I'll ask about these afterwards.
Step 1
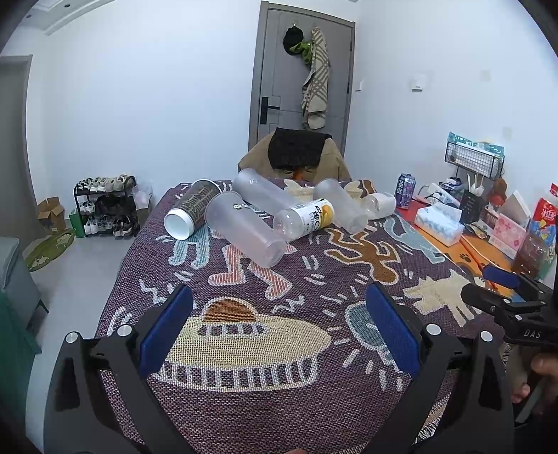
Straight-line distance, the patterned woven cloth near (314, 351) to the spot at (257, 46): 1.98 m.
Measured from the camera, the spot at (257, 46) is 1.33 m away.
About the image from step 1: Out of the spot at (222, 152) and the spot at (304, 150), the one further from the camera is the spot at (222, 152).
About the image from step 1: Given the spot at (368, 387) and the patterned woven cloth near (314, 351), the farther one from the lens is the patterned woven cloth near (314, 351).
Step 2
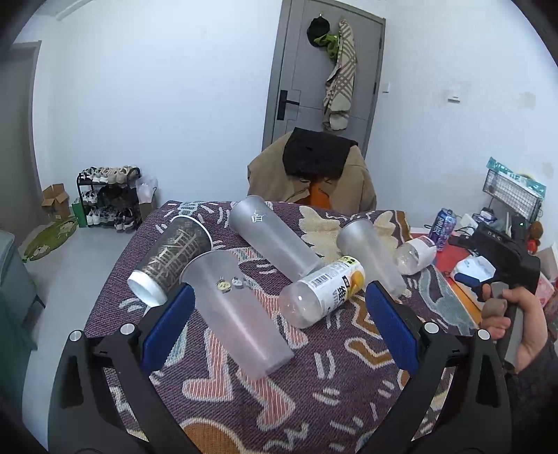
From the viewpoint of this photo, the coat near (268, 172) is 1.01 m away.
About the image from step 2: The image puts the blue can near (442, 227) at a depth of 0.46 m.
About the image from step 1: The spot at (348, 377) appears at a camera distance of 0.19 m.
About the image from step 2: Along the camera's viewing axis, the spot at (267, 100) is 1.43 m out.
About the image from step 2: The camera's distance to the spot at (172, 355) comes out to 0.21 m.
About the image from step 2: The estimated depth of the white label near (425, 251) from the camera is 0.37 m.
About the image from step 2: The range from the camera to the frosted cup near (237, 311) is 0.22 m.
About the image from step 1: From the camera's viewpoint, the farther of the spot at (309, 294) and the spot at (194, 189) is the spot at (194, 189).
